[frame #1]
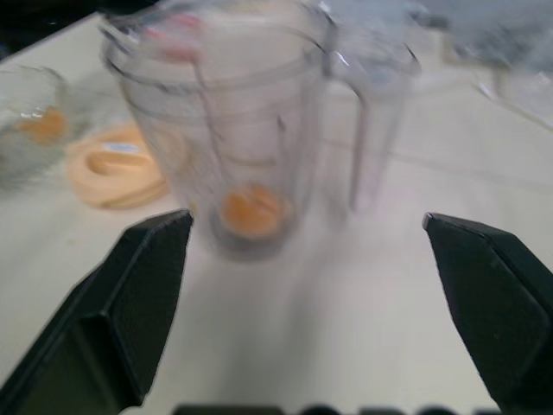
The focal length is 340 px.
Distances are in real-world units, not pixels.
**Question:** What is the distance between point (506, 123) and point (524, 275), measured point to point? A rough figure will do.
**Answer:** 0.44 m

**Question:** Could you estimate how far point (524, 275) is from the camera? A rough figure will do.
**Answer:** 0.06 m

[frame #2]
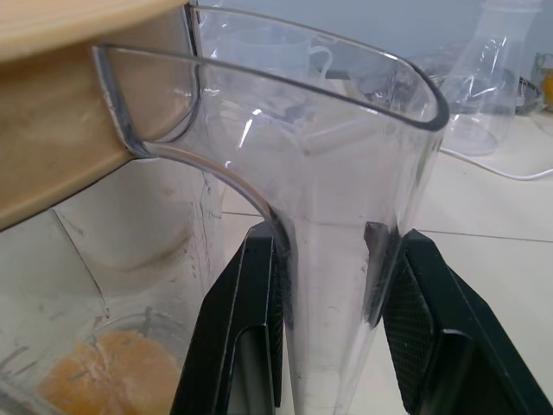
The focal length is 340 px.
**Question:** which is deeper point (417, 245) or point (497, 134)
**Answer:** point (497, 134)

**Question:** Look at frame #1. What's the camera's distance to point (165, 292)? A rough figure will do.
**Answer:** 0.08 m

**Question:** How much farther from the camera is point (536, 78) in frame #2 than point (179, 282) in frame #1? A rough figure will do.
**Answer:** 0.39 m

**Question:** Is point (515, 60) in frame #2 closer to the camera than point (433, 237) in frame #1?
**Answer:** no

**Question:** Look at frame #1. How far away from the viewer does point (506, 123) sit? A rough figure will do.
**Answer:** 0.41 m

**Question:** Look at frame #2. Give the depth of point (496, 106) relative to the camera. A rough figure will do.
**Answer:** 0.41 m

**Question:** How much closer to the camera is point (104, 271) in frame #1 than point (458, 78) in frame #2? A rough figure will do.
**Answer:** 0.33 m

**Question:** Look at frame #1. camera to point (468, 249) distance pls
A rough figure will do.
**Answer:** 0.08 m

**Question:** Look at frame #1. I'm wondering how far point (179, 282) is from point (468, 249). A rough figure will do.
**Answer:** 0.07 m

